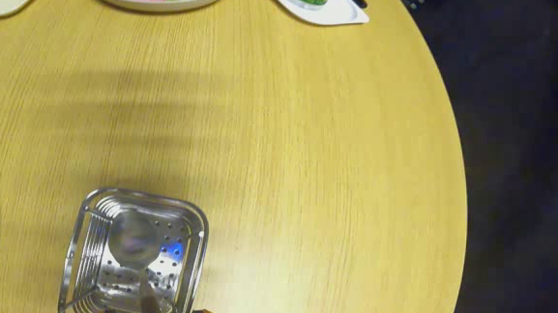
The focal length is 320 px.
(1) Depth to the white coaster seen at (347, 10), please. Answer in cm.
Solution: 41.6 cm
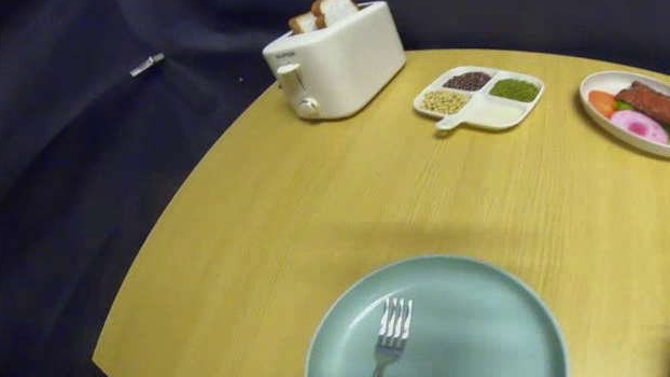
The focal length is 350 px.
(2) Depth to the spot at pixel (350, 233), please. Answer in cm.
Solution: 36.3 cm
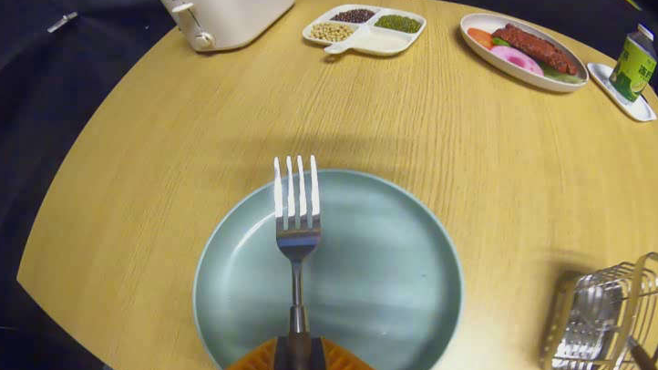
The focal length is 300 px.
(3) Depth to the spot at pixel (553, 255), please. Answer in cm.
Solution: 19.8 cm
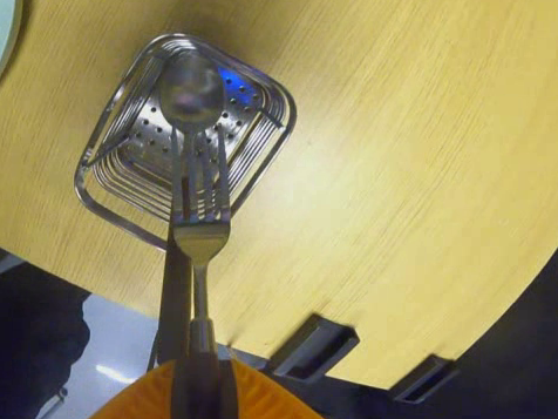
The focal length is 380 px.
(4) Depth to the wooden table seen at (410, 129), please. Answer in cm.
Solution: 27.0 cm
